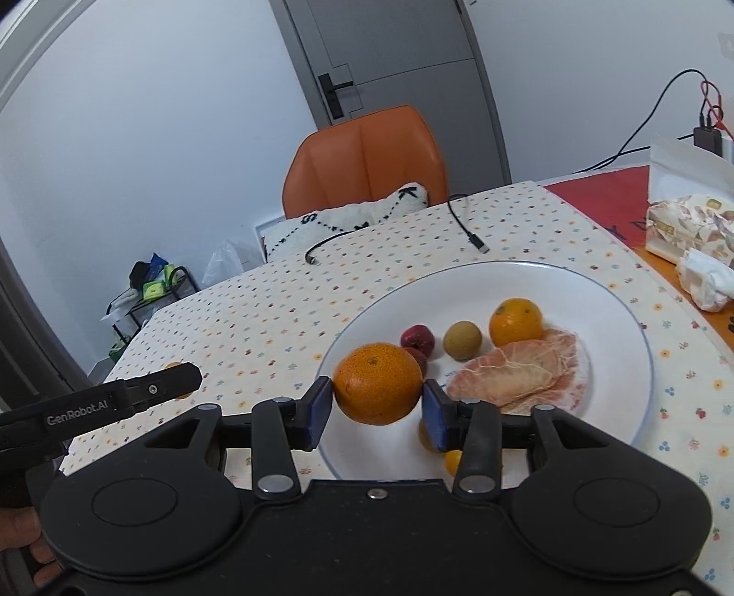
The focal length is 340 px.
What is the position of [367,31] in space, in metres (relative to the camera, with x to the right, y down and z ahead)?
(-0.008, -1.273, 1.274)

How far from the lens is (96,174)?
1.48 m

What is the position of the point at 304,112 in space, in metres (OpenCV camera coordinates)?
(-0.312, -0.903, 1.488)

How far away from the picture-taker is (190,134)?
147.3cm

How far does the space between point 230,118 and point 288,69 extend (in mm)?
382

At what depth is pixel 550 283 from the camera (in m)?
0.23

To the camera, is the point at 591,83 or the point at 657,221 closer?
the point at 657,221

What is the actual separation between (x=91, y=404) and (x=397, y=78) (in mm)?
1729

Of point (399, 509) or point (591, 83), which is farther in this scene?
point (591, 83)

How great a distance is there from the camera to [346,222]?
2.822ft

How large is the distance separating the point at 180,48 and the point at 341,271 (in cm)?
174.8

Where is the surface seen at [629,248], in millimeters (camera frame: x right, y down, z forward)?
(259, -50, 264)

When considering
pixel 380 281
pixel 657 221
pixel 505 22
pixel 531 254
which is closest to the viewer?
pixel 657 221

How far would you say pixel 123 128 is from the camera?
1.38 meters

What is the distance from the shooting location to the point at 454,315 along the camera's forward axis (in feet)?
0.87

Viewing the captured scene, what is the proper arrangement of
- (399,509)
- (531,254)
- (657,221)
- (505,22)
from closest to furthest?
(399,509) → (657,221) → (531,254) → (505,22)

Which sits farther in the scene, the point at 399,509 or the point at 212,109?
the point at 212,109

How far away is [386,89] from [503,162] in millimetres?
728

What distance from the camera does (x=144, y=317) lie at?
1782mm

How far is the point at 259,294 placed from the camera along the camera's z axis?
46.5 centimetres

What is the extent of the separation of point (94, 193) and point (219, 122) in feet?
3.14

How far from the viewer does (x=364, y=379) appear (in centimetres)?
12.8

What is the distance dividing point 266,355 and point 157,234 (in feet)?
6.04
